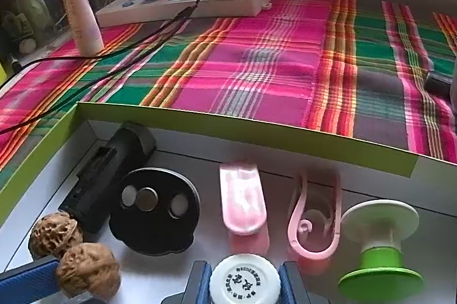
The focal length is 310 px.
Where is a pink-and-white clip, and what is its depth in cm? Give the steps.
Position in the image: (242, 193)
Opposite edges: (222, 211), (265, 207)
Size in pixels = √((265 - 222)² + (211 - 207)²) = 43 px
Physical size ≈ 1.7 cm
Depth = focal length · physical size / size in pixels = 310 · 1.7 / 43 = 12.3 cm
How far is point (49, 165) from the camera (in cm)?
16.8
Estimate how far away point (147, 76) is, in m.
0.248
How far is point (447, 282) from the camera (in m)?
0.113
